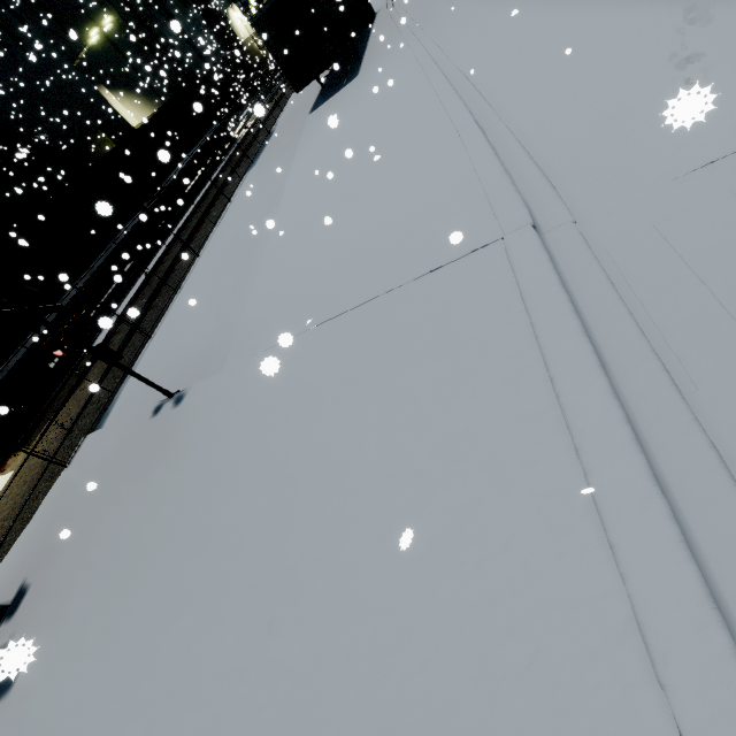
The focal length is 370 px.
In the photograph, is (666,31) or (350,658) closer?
(350,658)

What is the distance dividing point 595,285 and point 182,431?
20.2 feet

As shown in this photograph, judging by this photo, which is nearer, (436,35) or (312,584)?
(312,584)

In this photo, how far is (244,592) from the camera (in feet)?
11.6

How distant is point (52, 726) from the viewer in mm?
3957

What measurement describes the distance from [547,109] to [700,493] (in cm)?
632

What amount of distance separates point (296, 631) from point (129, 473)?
4.86 metres

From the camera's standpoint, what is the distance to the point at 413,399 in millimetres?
3748

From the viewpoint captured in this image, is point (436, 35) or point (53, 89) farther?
point (53, 89)

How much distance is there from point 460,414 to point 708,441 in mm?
1677

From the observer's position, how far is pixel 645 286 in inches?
132

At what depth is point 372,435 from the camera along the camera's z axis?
3.77 metres

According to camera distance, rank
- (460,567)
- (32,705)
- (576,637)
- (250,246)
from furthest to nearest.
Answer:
(250,246), (32,705), (460,567), (576,637)

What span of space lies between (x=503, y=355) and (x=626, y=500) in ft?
5.01

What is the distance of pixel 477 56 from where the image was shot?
30.9ft

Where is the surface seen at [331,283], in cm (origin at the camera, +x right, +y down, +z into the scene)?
(-61, -141, 615)

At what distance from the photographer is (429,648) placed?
2441 millimetres

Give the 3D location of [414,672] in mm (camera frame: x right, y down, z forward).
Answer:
(305, 1992, 2410)

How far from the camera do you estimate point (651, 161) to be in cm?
412

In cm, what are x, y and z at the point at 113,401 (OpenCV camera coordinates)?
(-659, 88, 952)

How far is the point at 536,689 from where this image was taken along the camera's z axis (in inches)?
80.9

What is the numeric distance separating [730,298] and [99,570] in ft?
25.5

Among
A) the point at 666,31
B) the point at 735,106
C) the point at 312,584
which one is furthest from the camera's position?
the point at 666,31
